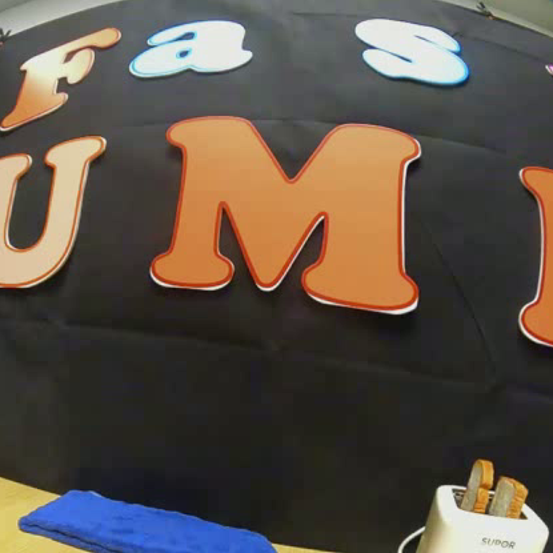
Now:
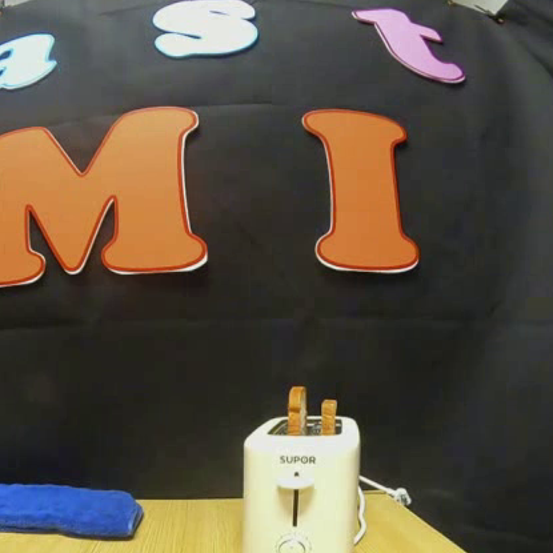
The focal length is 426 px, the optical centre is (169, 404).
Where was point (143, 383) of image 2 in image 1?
[317, 423]
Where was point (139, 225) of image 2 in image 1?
[348, 252]
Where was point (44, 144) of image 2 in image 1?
[247, 138]
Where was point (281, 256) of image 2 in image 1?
[485, 316]
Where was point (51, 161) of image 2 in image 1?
[254, 159]
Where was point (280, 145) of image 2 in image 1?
[494, 195]
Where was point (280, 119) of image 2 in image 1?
[495, 167]
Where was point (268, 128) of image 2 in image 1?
[482, 174]
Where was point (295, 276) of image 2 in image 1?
[493, 340]
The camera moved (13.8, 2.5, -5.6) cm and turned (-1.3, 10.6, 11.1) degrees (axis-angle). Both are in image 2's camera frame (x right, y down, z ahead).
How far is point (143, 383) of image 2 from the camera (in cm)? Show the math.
Match in image 1: (317, 423)
Lens distortion: too large to triangulate
Depth by eye: about 64.3 cm
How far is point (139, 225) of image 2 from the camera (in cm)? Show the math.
Match in image 1: (348, 252)
Lens distortion: too large to triangulate
Depth by eye: about 57.9 cm
